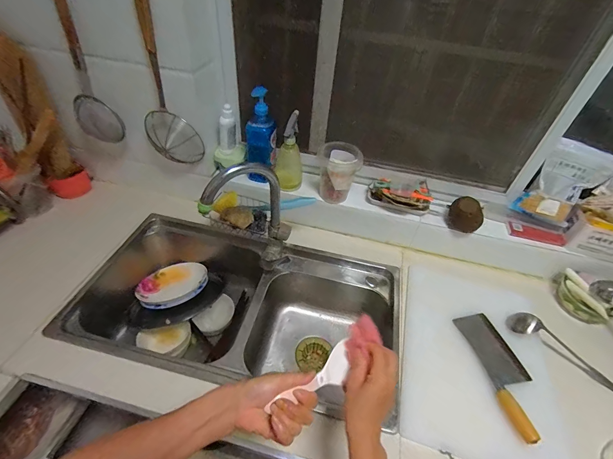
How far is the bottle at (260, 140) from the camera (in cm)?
87.1
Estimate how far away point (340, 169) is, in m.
0.839
